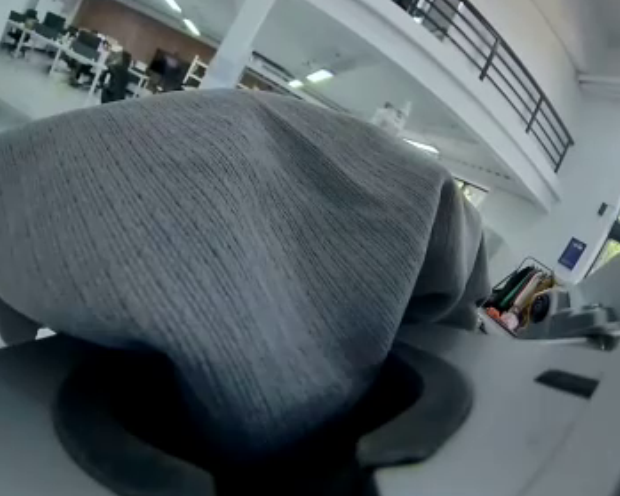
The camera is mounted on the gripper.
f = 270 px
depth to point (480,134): 298 cm
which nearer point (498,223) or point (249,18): point (249,18)
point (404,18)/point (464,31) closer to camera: point (404,18)
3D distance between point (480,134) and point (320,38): 251 cm
